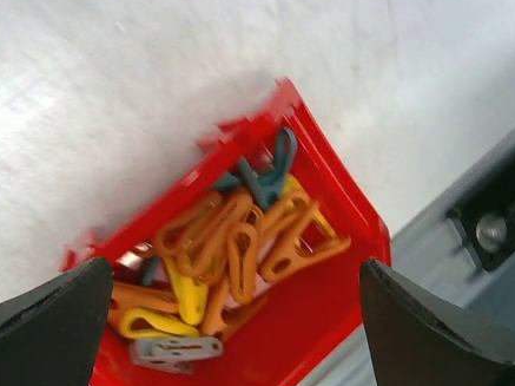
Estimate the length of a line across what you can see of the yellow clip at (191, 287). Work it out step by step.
Physical size ≈ 1.7 cm
Edge pixels: (174, 293), (203, 284)
Size in pixels = sqrt((203 - 174)^2 + (293 - 284)^2) = 30 px
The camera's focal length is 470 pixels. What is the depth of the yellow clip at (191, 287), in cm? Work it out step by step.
Distance from the camera = focal length * physical size / size in pixels = 470 * 1.7 / 30 = 26.6 cm
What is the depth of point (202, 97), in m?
0.28
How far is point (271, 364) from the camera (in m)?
0.25
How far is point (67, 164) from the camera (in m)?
0.26
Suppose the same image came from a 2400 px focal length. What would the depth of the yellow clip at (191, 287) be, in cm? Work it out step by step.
Distance from the camera = focal length * physical size / size in pixels = 2400 * 1.7 / 30 = 136.0 cm
